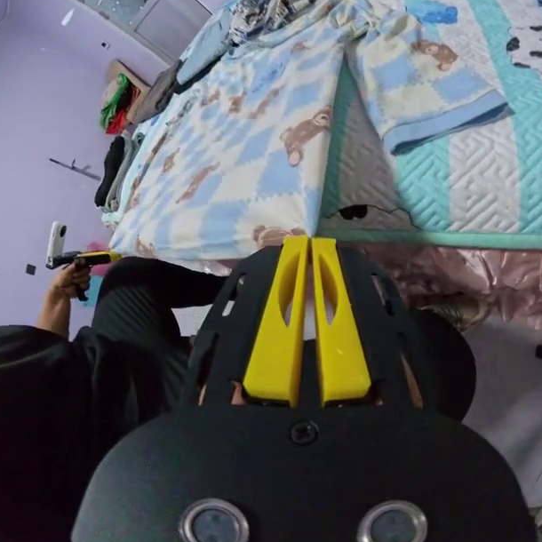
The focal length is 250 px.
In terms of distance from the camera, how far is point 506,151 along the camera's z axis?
0.510 feet

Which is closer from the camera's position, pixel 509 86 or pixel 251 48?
pixel 509 86

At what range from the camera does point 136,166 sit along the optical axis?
83.9 centimetres

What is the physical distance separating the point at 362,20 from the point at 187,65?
802mm

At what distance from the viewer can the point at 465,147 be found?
0.607 ft

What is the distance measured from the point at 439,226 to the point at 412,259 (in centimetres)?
9.7

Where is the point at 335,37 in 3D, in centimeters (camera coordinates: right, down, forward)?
(10.7, -43.6, 33.2)

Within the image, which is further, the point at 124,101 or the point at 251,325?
the point at 124,101

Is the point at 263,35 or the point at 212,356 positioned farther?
the point at 263,35

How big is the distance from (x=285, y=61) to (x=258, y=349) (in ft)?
1.942

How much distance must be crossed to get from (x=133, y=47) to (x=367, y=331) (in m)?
2.910

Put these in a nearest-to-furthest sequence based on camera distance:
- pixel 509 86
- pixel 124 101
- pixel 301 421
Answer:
pixel 301 421 → pixel 509 86 → pixel 124 101

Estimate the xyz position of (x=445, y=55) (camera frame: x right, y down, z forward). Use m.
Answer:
(0.232, -0.293, 0.205)

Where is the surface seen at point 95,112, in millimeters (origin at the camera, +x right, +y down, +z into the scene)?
(-1962, -1597, 2005)

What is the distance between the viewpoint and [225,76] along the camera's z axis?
1.984ft

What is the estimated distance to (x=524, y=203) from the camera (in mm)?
153

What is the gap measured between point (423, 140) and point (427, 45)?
199 mm

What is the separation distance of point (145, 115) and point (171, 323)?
3.223 feet

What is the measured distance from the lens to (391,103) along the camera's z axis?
23.7cm

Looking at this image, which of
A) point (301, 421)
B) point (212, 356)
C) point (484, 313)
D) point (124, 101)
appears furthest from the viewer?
point (124, 101)

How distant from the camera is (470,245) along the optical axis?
8.26 inches

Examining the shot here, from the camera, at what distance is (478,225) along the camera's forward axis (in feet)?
0.637

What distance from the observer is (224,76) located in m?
0.608
